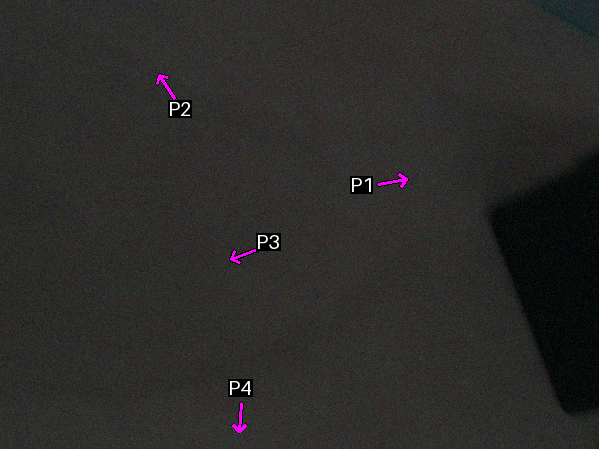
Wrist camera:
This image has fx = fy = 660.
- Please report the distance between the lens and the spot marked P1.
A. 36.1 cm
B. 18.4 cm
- A
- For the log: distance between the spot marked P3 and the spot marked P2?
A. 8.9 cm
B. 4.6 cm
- A
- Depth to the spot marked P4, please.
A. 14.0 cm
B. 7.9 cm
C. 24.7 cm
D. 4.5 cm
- C
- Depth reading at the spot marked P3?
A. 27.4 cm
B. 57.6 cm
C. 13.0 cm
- A
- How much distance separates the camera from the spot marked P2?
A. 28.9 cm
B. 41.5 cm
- A
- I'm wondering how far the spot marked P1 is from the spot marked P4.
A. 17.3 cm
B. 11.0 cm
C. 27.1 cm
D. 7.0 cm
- A
